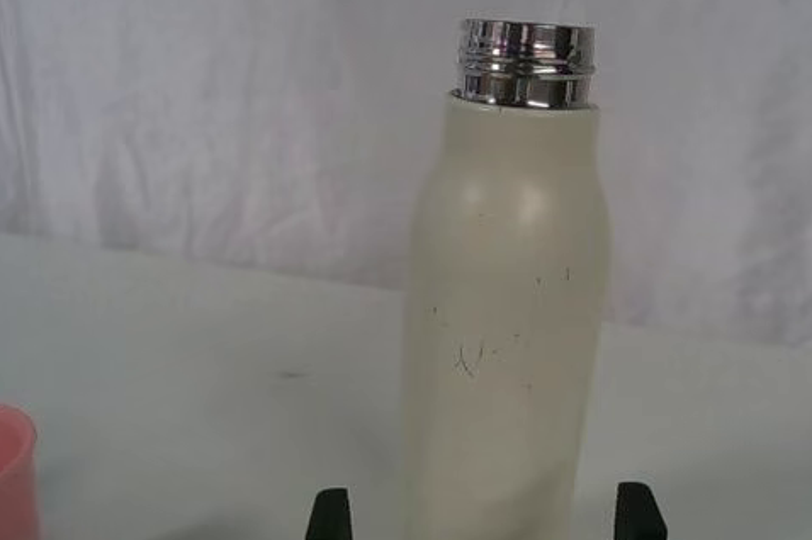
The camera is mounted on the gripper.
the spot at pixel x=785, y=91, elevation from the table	19.6 cm
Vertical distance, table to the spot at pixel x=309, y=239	2.4 cm
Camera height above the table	22.4 cm
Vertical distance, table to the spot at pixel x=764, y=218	9.4 cm
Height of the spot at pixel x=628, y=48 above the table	21.8 cm
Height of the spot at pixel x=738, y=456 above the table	0.0 cm
